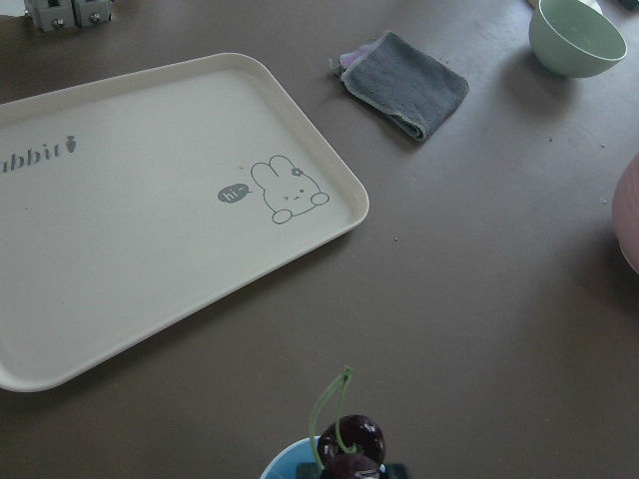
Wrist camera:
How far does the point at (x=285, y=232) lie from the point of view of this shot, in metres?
0.384 m
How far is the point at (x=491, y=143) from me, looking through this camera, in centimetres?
52.2 cm
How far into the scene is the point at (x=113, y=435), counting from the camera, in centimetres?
27.9 cm
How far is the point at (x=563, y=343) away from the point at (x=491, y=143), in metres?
0.231 m
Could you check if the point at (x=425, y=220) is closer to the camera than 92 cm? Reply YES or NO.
YES
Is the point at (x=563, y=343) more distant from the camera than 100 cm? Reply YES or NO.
NO
